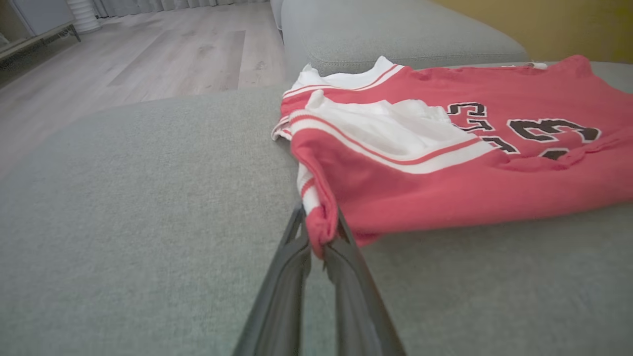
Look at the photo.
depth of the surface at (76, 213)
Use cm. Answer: 17.8 cm.
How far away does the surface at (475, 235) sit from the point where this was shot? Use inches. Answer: 6.0 in.
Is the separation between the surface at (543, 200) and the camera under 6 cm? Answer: No.
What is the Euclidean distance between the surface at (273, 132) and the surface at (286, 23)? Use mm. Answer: 975 mm.
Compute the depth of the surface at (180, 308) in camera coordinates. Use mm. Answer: 126 mm.
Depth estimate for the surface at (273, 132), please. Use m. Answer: 0.228 m.
